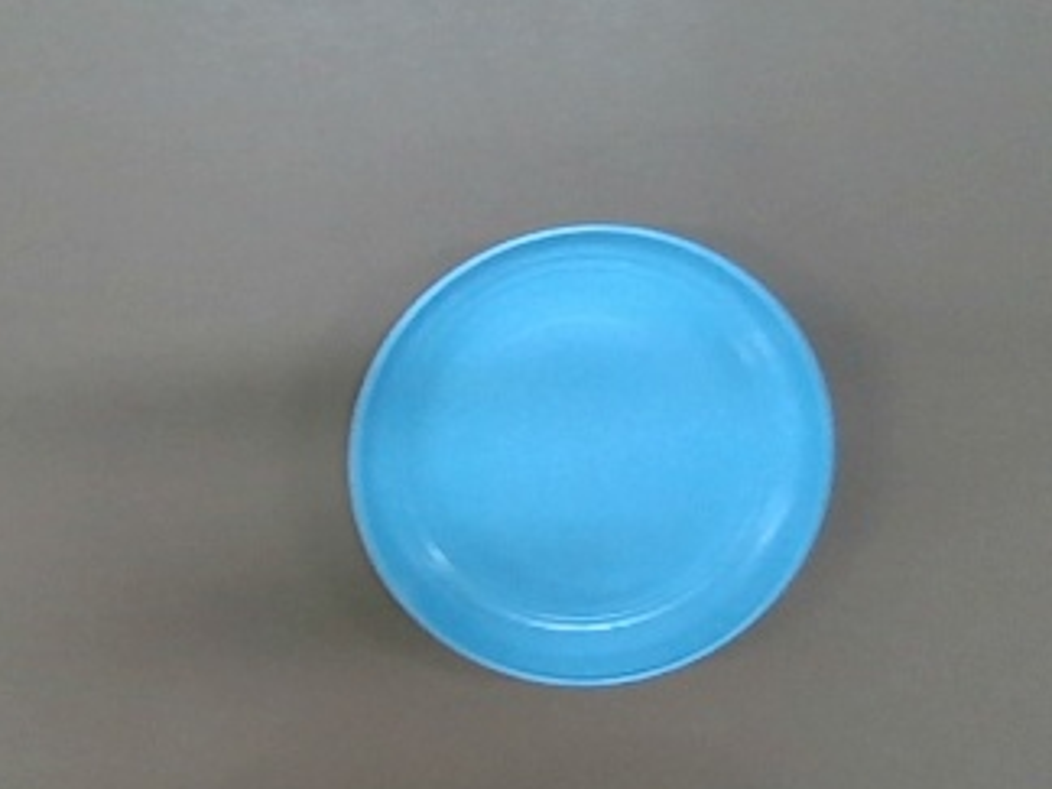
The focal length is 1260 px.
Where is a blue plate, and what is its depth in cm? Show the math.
Position in the image: (592, 430)
Opposite edges: (422, 624), (760, 286)
Span in pixels = sqrt((760 - 422)^2 + (624 - 286)^2) = 478 px
True span: about 19.7 cm
Distance = focal length * true span / span in pixels = 1260 * 19.7 / 478 = 51.9 cm
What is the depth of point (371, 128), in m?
0.510
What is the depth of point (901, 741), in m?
0.573
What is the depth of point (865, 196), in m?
0.508
